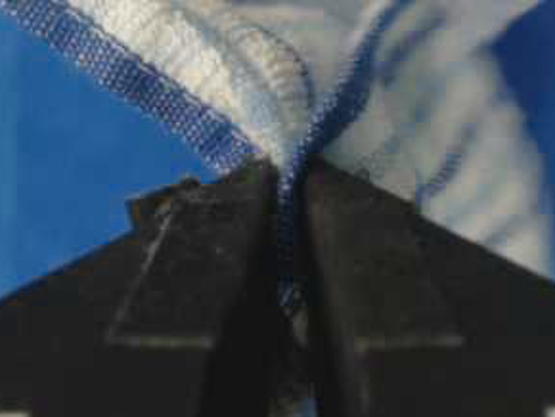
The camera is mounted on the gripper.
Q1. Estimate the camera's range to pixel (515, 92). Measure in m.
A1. About 0.341 meters.

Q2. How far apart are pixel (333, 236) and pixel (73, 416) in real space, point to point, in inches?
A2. About 1.7 inches.

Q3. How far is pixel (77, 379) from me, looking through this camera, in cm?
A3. About 8.5 centimeters.

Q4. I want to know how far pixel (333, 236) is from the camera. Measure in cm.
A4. About 11.9 centimeters.

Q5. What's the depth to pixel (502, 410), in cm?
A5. About 8.1 centimeters.

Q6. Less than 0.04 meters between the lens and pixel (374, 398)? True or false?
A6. False.

